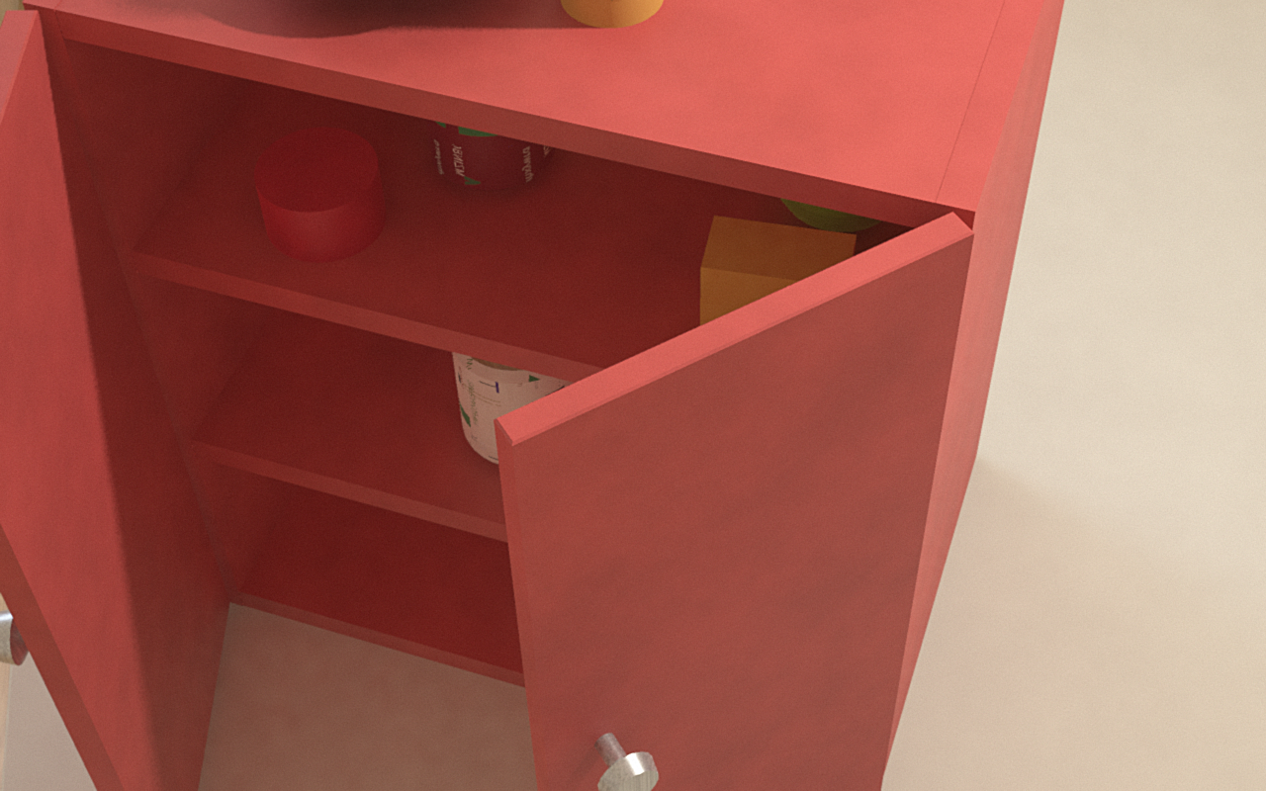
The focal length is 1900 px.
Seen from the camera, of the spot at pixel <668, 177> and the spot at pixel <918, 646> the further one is the spot at pixel <918, 646>.
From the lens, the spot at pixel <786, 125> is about 77.1 cm away.
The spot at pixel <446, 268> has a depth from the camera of 93.1 cm.
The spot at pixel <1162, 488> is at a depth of 123.0 cm.
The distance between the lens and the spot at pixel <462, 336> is 90.5 cm.
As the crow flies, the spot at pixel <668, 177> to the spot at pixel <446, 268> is 12.6 cm.
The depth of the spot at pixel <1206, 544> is 120.1 cm.
